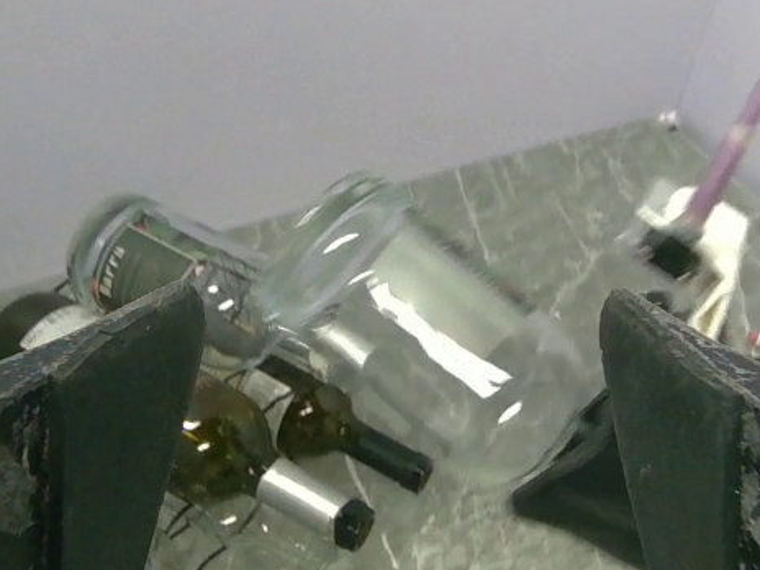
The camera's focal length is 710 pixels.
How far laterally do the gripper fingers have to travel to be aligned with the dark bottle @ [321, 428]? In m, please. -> left by 0.080 m
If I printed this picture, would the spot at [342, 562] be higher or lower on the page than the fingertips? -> lower
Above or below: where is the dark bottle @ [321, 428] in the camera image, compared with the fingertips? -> below
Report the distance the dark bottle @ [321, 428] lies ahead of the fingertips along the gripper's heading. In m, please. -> approx. 0.140 m
